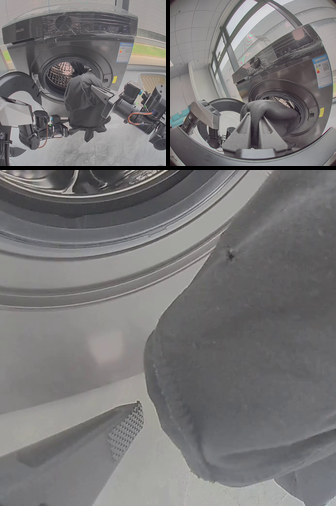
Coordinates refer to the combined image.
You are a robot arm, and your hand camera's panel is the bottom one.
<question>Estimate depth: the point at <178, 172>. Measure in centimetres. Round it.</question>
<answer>26 cm</answer>
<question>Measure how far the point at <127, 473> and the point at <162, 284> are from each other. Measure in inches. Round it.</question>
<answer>12 in</answer>
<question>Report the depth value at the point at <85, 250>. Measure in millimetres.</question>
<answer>237 mm</answer>
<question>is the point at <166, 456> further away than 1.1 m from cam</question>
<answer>no</answer>
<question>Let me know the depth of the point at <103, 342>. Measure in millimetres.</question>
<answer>366 mm</answer>
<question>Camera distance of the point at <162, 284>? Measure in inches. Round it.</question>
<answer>13 in</answer>
